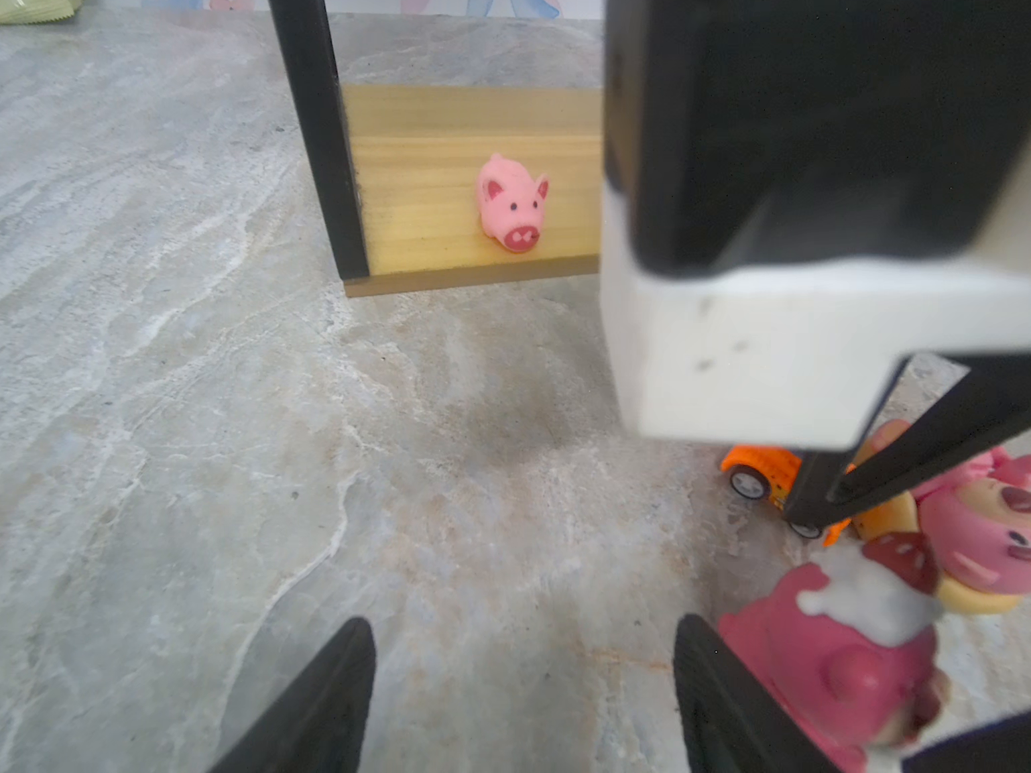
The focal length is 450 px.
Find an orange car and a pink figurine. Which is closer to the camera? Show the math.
Orange car: at (760, 469), depth ~ 16.1 cm
Pink figurine: at (510, 196), depth ~ 21.0 cm
Compare the depths: 16.1 < 21.0
Closer: orange car
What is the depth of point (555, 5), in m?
0.532
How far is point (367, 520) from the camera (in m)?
0.149
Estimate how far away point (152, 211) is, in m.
0.227
